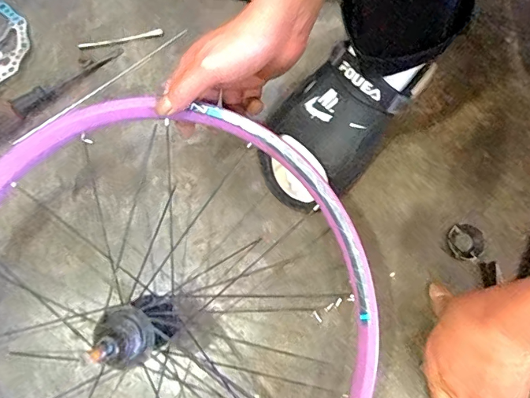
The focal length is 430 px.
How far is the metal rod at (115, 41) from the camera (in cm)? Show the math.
Edges: (78, 48), (163, 31)
True size ≈ 11.1 cm
Size in pixels = √((163 - 78)² + (48 - 31)²) = 87 px
Distance from the camera = focal length · true size / size in pixels = 430 · 11.1 / 87 = 54.9 cm
